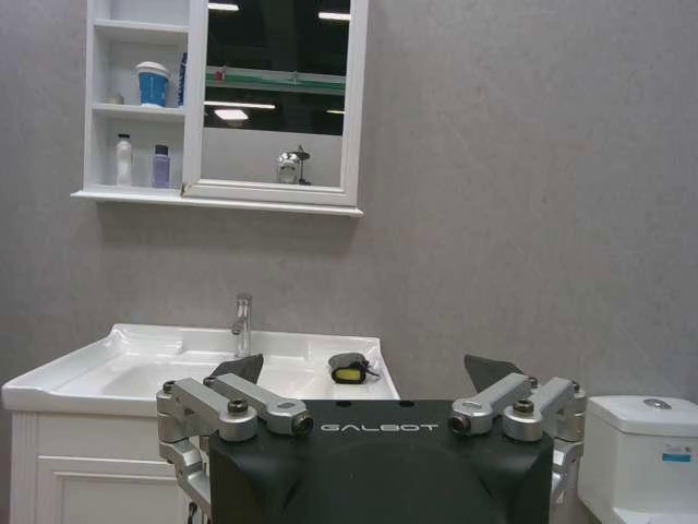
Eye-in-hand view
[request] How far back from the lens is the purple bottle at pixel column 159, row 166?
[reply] 116.0 centimetres
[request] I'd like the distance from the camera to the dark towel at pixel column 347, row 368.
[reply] 108.1 centimetres
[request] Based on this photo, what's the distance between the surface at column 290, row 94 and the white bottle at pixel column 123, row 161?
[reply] 49.9 centimetres
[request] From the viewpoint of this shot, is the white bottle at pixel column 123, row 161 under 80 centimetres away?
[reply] Nope
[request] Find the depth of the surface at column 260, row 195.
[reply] 115.7 centimetres
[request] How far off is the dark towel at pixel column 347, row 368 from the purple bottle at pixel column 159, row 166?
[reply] 74.5 centimetres
